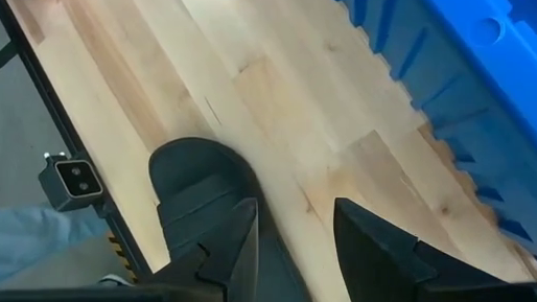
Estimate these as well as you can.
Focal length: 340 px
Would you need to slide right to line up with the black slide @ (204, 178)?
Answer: No
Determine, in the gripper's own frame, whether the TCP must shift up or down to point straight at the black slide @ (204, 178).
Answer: Down
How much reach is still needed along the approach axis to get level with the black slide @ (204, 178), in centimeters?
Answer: 18.3 centimeters
